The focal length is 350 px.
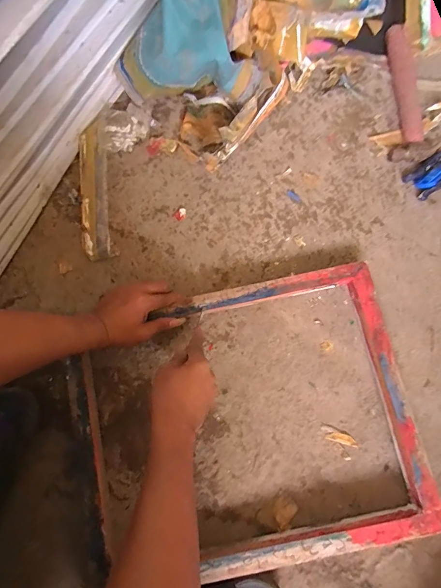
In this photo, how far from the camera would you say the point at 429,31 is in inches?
25.31

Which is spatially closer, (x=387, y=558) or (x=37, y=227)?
(x=387, y=558)

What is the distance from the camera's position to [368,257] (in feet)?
1.987

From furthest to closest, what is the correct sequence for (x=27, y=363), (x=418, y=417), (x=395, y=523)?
(x=418, y=417), (x=395, y=523), (x=27, y=363)

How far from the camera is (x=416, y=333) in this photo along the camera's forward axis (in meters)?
0.581

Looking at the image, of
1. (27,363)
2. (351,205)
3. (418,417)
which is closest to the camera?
(27,363)

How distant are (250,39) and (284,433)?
0.612 metres

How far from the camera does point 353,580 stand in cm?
51.4

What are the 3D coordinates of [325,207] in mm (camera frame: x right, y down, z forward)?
(183, -152, 618)

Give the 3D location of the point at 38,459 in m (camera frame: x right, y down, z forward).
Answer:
(-0.286, 0.259, 0.555)

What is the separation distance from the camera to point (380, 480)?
54.4 centimetres

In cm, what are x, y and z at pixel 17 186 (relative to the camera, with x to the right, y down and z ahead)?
(-32.7, -17.3, 56.9)

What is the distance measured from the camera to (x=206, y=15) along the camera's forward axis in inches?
19.43

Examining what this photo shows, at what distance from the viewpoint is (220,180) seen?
0.630 m

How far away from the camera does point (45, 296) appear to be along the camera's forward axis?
0.605 m

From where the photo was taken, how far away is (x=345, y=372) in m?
0.573

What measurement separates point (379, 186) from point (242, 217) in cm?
24.8

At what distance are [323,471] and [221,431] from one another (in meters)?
0.169

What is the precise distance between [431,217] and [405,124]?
0.561 ft

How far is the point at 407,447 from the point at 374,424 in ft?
0.189

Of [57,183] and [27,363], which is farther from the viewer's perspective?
[57,183]

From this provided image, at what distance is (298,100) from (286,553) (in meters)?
0.731

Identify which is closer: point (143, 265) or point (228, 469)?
point (228, 469)
